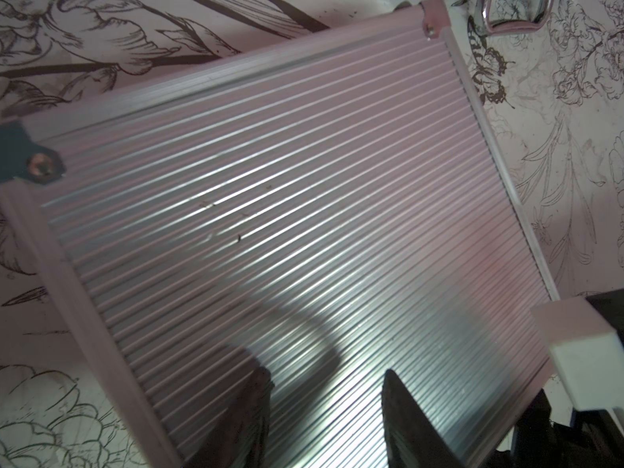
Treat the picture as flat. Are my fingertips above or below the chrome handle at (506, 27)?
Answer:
Below.
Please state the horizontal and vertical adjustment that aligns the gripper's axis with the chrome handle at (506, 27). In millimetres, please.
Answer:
Right: 166 mm, up: 136 mm.
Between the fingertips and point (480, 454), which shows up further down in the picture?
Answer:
Point (480, 454).
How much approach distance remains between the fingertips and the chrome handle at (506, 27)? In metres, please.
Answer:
0.235 m.
